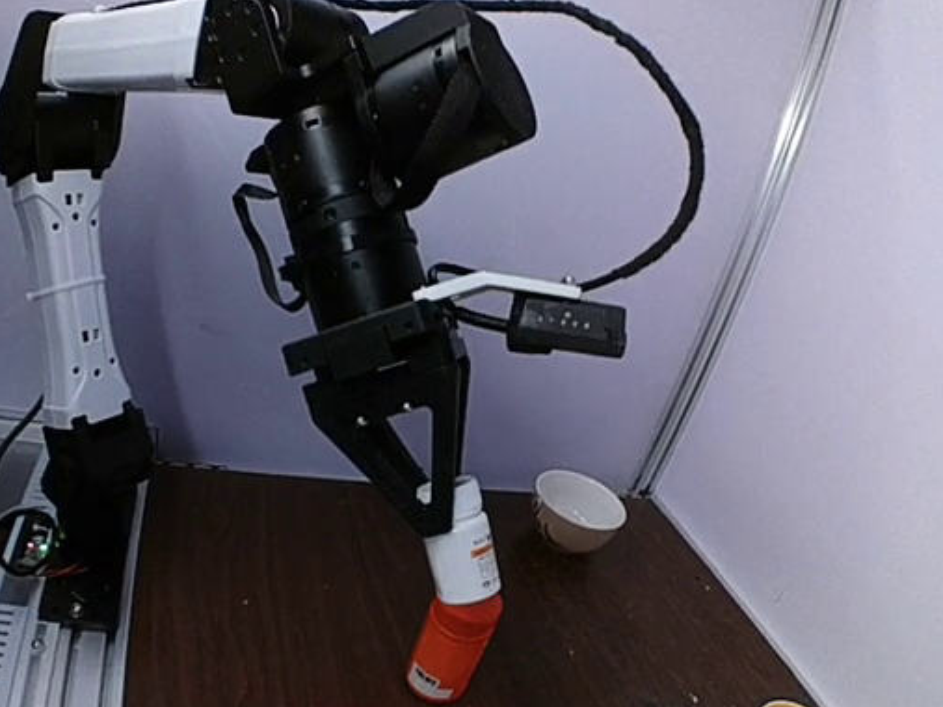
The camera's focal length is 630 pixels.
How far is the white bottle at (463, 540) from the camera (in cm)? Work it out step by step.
Real span ≈ 3.2 cm
Edges: (426, 549), (489, 535)
Span in the image = sqrt((489 - 426)^2 + (549 - 535)^2) = 65 px
Distance from the camera = focal length * real span / span in the image = 630 * 3.2 / 65 = 31.0 cm
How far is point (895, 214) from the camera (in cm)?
60.0
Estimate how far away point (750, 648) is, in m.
0.661
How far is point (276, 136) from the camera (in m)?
0.268
